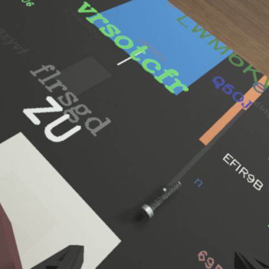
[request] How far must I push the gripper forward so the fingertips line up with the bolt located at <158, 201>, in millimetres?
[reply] 71 millimetres
